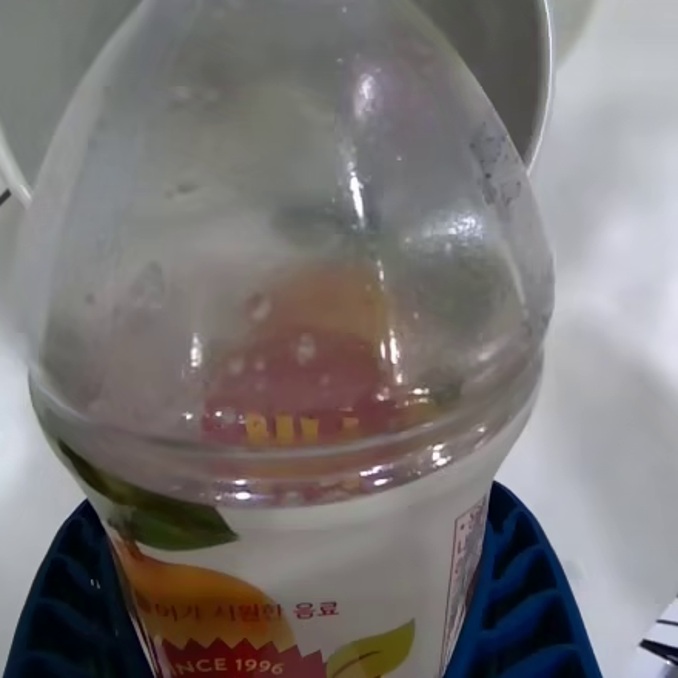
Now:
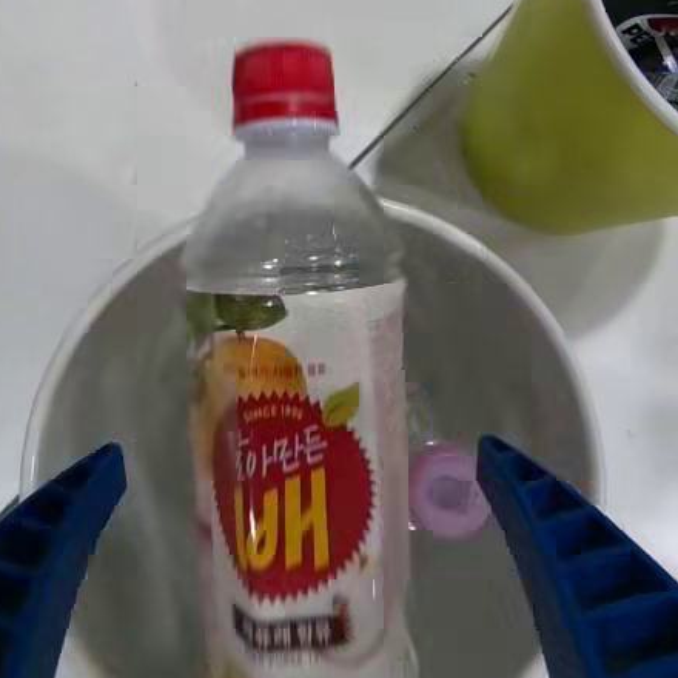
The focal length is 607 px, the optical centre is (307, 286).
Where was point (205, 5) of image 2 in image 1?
out of view
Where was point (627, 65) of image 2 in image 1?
out of view
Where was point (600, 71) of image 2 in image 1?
out of view
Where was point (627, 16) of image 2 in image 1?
out of view
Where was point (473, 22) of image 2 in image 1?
out of view
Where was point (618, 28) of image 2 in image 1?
out of view
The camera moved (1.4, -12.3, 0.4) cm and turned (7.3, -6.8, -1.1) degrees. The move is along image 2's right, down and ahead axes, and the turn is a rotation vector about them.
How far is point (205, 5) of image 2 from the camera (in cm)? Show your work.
Same point in image 1: out of view, so can't triangulate
Depth: about 47.0 cm
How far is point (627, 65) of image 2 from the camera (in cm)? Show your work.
Same point in image 1: out of view, so can't triangulate
Depth: about 23.4 cm
